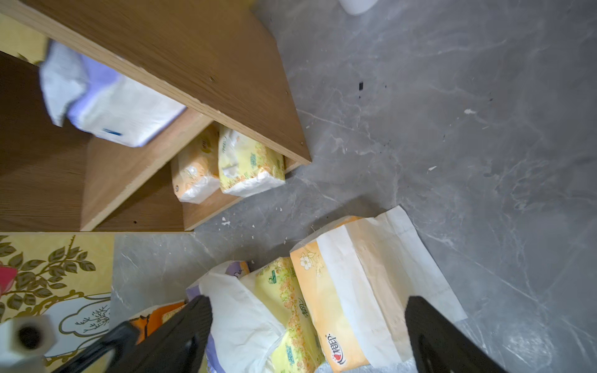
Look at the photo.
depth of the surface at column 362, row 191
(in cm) 27.6 centimetres
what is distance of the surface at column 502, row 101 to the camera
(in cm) 21.6 centimetres
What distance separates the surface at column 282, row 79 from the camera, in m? 0.349 metres
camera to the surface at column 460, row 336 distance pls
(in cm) 7.1 centimetres
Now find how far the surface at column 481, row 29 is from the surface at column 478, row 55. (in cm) 2.9 centimetres
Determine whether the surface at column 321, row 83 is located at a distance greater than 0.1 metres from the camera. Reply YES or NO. YES
